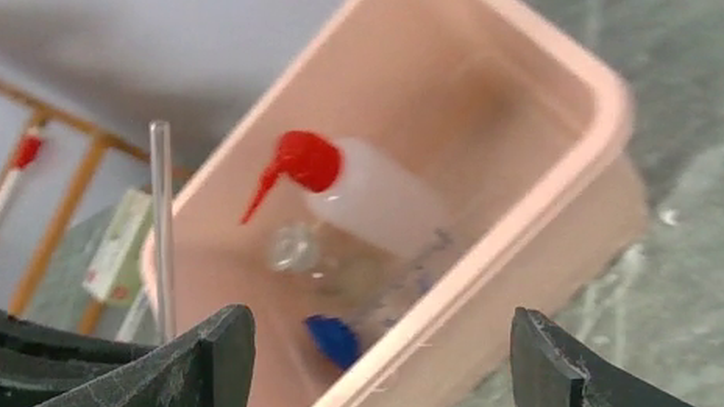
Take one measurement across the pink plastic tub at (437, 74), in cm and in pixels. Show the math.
Physical size ≈ 22.8 cm
Edges: (252, 110), (501, 359)
Size in pixels = sqrt((501 - 252)^2 + (359 - 110)^2) = 352 px
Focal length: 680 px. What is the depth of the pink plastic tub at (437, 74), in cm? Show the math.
Distance = focal length * physical size / size in pixels = 680 * 22.8 / 352 = 44.0 cm
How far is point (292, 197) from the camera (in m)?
0.494
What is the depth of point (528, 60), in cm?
40.7
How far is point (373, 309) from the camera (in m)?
0.501
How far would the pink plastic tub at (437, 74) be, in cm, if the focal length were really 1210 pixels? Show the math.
Distance = focal length * physical size / size in pixels = 1210 * 22.8 / 352 = 78.4 cm
